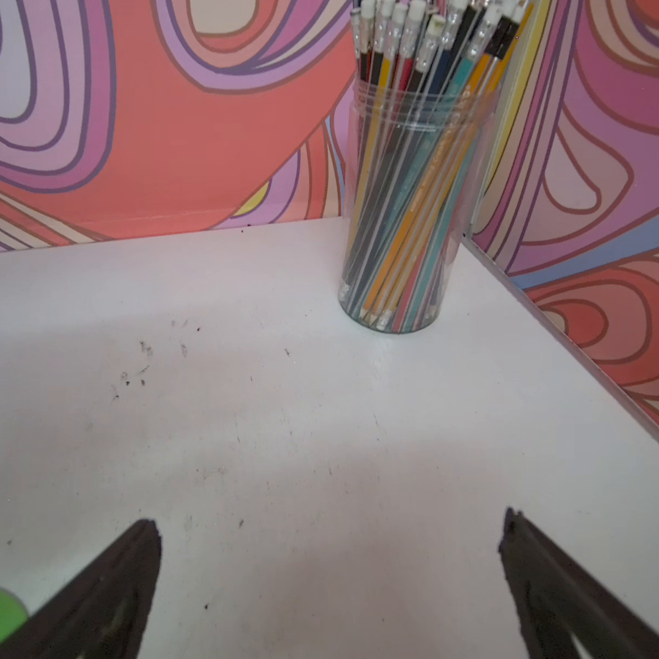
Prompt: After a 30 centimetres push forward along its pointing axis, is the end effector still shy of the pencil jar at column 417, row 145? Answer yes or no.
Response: No

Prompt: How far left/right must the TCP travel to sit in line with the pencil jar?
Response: 5.3 centimetres right

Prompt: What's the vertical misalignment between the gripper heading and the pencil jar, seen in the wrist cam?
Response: 8.1 centimetres up

